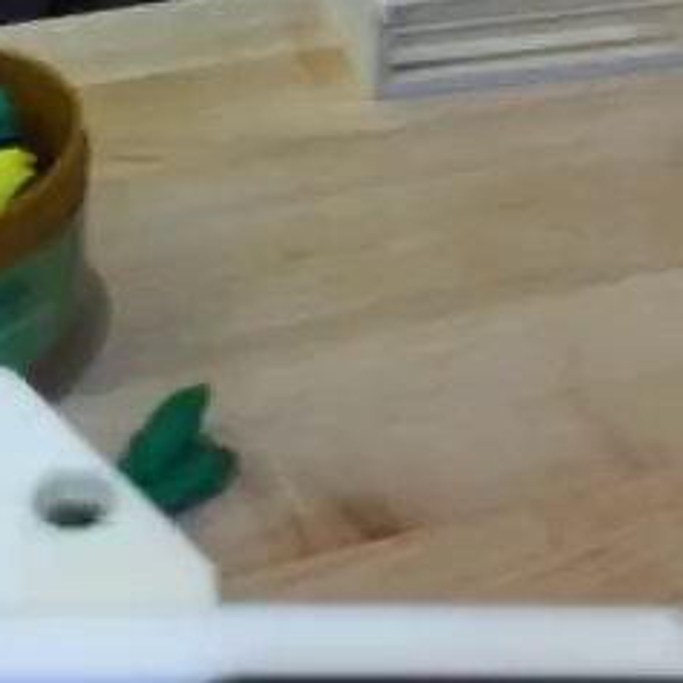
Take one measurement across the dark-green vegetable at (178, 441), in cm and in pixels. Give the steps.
Actual size ≈ 3.7 cm
Endpoints: (149, 412), (227, 489)
Apparent size = √((227 - 149)² + (489 - 412)²) = 110 px
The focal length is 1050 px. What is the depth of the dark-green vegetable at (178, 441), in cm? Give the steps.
Depth = focal length · actual size / apparent size = 1050 · 3.7 / 110 = 35.3 cm
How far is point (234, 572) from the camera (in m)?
0.33
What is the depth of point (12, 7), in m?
2.62
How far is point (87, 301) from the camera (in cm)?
43.6
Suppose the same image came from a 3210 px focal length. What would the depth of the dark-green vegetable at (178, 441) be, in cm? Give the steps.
Depth = focal length · actual size / apparent size = 3210 · 3.7 / 110 = 108.0 cm
